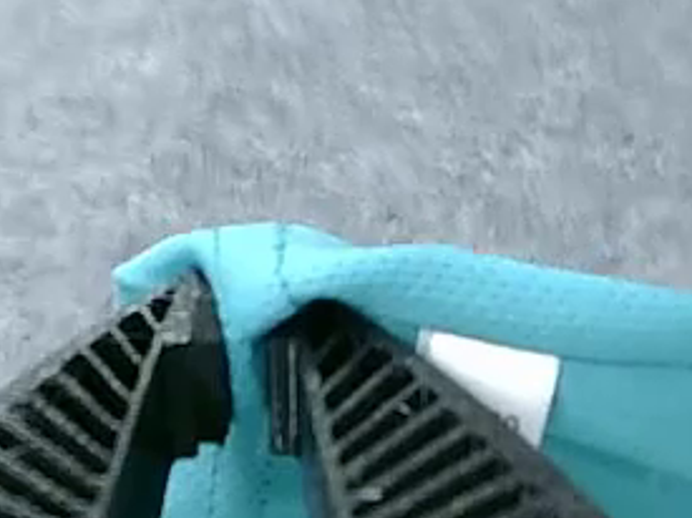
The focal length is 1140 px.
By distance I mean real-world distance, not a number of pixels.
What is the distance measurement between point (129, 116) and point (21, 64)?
0.131 ft

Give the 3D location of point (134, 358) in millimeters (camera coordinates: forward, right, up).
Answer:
(112, -20, -10)

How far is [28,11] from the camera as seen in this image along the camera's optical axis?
33.7 cm

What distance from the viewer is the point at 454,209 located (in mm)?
298

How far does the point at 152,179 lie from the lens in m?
0.302

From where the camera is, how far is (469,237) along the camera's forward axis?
0.294 m

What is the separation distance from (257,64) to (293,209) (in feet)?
0.170

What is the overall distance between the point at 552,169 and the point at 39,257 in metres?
0.136

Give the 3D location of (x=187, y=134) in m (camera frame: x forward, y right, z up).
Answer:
(0.310, -0.043, 0.034)

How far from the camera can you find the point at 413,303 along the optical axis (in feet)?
0.413

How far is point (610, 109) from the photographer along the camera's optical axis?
1.037ft

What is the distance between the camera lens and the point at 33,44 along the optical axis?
32.9 centimetres

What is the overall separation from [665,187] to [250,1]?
0.429 feet

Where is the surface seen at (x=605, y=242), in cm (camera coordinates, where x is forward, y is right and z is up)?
(29.4, 6.5, 0.4)

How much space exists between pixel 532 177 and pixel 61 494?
0.225m

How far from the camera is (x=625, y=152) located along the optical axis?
1.011 ft

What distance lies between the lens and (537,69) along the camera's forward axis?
0.323m

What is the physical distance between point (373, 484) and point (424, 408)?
1.1cm
